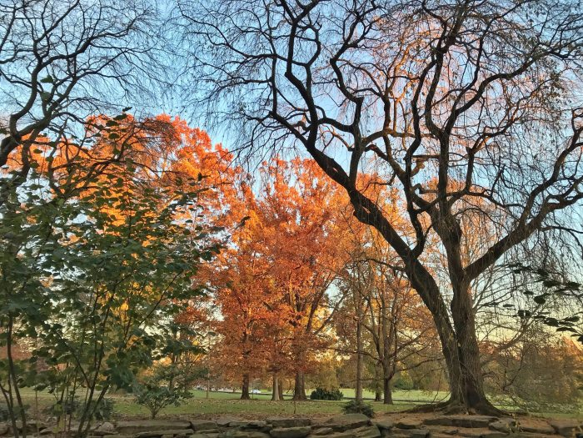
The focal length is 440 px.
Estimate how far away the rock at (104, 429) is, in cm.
577.5
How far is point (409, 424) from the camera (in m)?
6.227
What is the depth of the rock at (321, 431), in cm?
608.2
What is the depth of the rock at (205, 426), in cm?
628.5
